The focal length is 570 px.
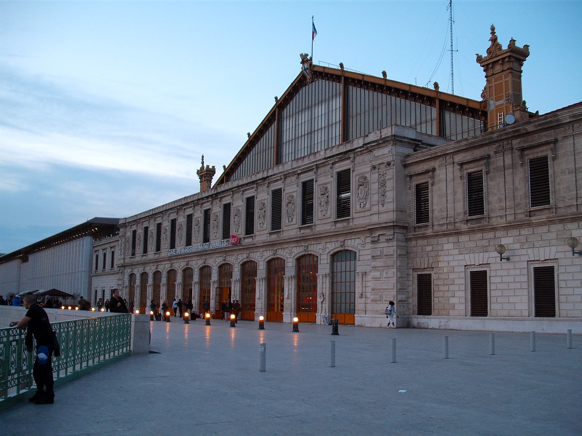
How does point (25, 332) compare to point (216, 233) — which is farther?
point (216, 233)

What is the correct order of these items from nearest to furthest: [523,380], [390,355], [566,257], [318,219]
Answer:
[523,380], [390,355], [566,257], [318,219]

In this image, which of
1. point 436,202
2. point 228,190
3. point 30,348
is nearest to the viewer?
point 30,348

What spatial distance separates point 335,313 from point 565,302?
15.8m

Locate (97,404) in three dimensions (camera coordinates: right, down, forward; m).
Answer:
(-3.25, 3.14, 9.61)

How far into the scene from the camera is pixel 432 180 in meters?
33.1

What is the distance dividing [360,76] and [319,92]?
6048 mm

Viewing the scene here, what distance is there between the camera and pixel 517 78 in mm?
39094

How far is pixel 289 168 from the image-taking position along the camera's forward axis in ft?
145

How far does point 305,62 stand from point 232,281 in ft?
73.1

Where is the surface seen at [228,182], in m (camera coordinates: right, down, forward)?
(-5.78, -3.27, 52.66)

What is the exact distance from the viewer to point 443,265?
32.1 meters

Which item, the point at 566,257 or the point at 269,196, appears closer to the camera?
the point at 566,257

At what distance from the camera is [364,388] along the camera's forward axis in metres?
11.2

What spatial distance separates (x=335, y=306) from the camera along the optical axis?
38312 mm

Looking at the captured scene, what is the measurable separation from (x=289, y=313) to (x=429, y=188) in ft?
48.7

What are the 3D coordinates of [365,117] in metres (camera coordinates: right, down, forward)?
(6.19, -8.35, 47.34)

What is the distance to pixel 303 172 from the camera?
4253cm

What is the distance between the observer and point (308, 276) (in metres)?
41.2

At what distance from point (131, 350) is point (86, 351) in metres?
4.28

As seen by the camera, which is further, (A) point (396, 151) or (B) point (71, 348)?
(A) point (396, 151)

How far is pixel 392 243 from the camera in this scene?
1339 inches

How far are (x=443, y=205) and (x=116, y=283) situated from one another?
57.1m
